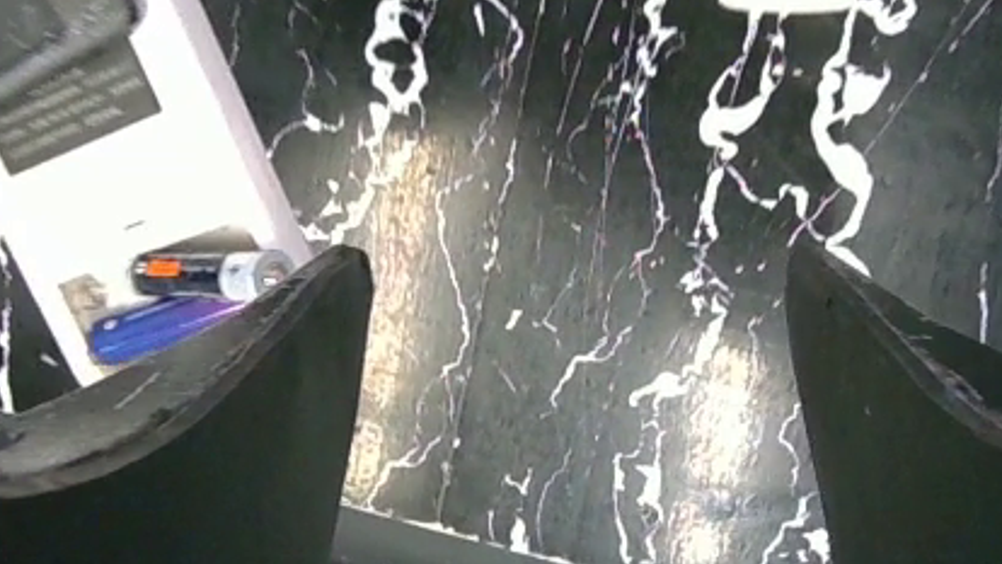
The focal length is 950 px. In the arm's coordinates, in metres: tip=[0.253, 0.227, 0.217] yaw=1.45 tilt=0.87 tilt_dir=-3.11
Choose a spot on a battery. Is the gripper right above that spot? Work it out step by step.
Battery: at (160, 274)
Going straight down, the gripper lands at: (692, 198)
Offset right in the image: about -0.084 m
Offset up in the image: about -0.003 m
Image right, in the arm's axes = (cos(yaw), sin(yaw)) = (cos(1.45), sin(1.45)) = (0.121, 0.993)
Image up, in the arm's axes = (-sin(yaw), cos(yaw)) = (-0.993, 0.121)
Move = offset right * image right + offset up * image up = -0.084 * (0.121, 0.993) + (-0.003) * (-0.993, 0.121) = (-0.007, -0.084) m
New position = tip + move = (0.253, 0.227) + (-0.007, -0.084) = (0.246, 0.143) m
Distance to move = sqrt((-0.007)^2 + (-0.084)^2) = 0.084 m
Lined up (within 0.02 m)? 0.084 >= 0.02, so no
